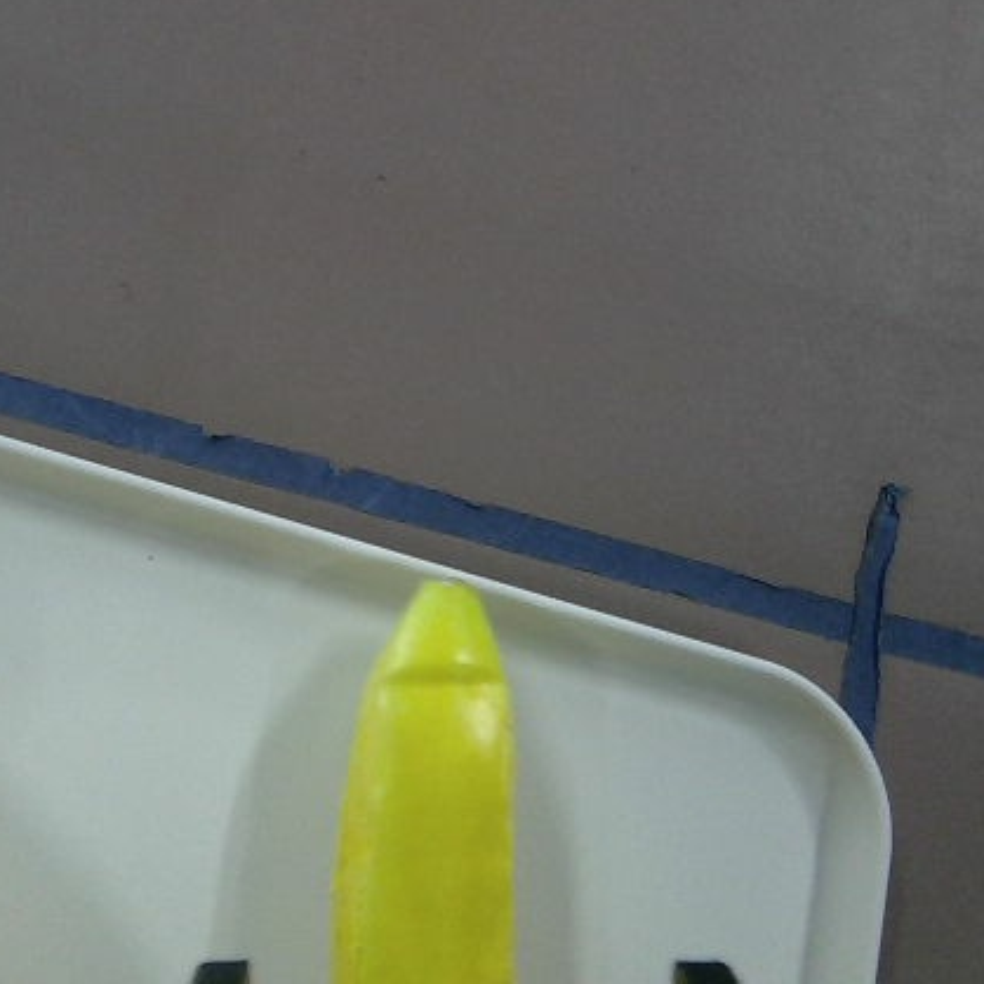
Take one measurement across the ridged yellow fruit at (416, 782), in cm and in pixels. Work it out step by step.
Real size ~ 3.1 cm
Opposite edges: (347, 782), (514, 782)
Apparent size = 514 - 347 = 167 px
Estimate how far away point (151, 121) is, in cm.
27.6
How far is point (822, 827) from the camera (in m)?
0.245
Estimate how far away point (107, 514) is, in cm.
24.6
